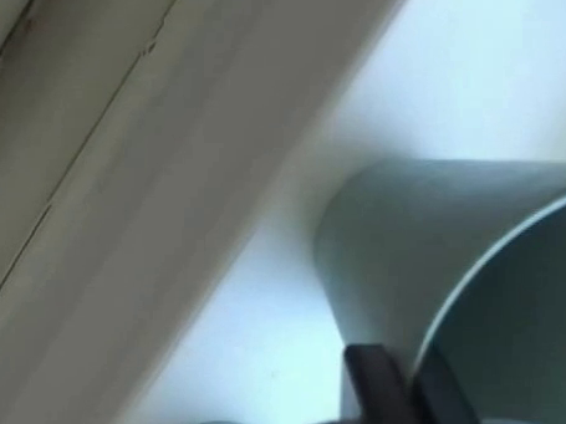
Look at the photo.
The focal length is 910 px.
How far into the scene is the spot at x=117, y=117, counting from the camera, in millimeters?
Answer: 416 mm.
How far into the scene is the spot at x=238, y=262, counting from the camera, in millimeters?
Answer: 276 mm.
How far into the scene is the spot at x=324, y=85, counting from the camera, in millimeters?
Answer: 279 mm.
How far into the scene is the spot at x=183, y=90, counting from the camera, in millimeters?
Answer: 385 mm.
